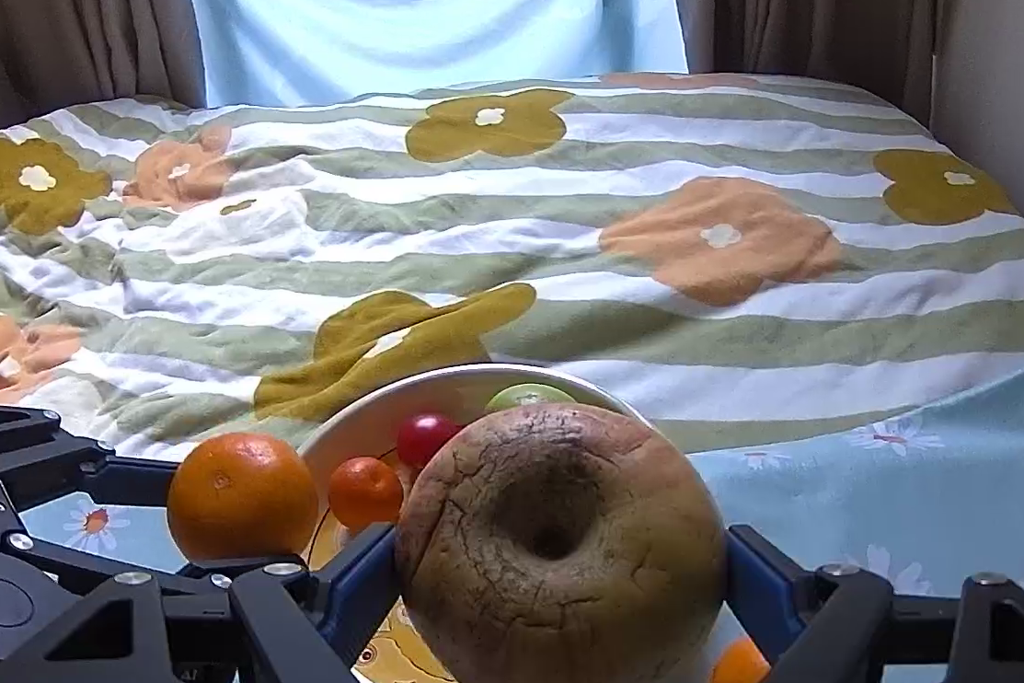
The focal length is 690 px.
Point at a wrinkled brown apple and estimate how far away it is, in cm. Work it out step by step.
Position in the image: (556, 538)
Edges: (447, 444), (672, 669)
Apparent span = √((672 - 447)² + (669 - 444)²) = 318 px
Real span ≈ 5.9 cm
Distance = focal length × real span / apparent span = 690 × 5.9 / 318 = 12.8 cm
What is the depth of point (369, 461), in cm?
31.6
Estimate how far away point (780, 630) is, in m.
0.098
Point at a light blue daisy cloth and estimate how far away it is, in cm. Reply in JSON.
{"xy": [1016, 476], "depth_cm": 31.5}
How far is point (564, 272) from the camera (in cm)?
77.3
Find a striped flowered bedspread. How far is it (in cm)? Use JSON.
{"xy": [750, 256], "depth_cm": 76.2}
